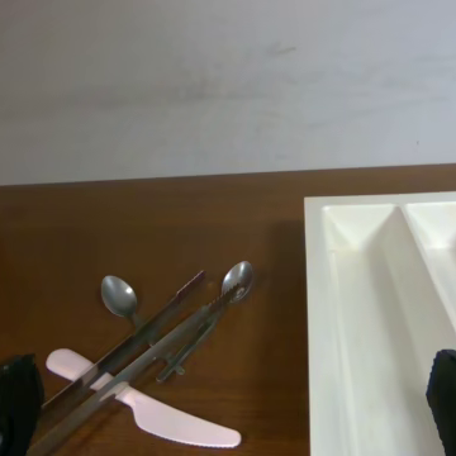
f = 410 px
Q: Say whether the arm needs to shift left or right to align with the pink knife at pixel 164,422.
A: Left.
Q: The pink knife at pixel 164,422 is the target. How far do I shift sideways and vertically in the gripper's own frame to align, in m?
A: Left by 0.049 m / down by 0.162 m.
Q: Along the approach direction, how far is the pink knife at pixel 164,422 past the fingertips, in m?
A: 0.116 m.
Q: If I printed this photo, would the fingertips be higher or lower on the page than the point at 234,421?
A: Higher.
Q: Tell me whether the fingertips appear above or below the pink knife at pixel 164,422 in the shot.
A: Above.
